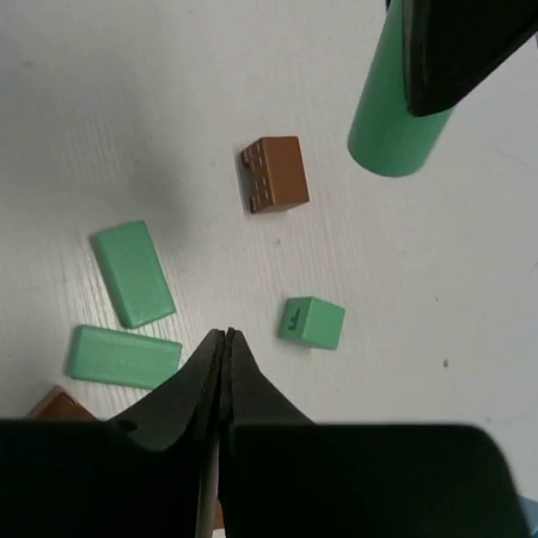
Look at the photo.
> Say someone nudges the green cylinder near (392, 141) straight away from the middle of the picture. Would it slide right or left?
right
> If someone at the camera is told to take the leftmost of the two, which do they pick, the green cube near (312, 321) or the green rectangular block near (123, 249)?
the green rectangular block
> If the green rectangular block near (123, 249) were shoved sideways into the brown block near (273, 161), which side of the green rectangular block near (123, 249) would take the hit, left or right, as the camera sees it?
right
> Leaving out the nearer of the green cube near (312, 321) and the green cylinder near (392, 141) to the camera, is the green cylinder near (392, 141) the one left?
no
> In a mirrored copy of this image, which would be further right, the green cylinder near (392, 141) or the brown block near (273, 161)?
the brown block
